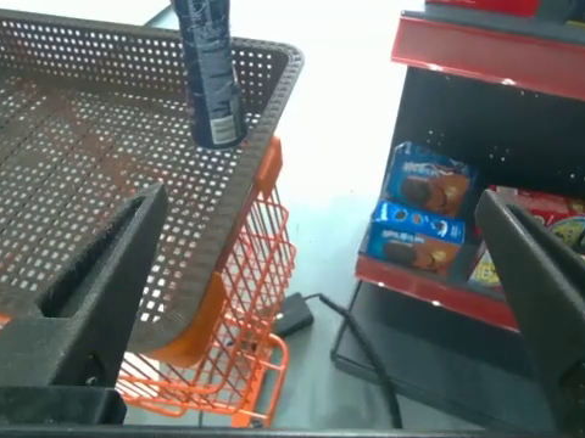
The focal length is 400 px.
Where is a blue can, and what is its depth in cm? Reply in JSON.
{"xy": [218, 123], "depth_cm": 40.1}
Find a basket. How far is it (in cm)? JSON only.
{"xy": [44, 129], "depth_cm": 46.5}
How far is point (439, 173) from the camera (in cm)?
68.5
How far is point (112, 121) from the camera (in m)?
0.475
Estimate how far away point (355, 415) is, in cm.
100.0
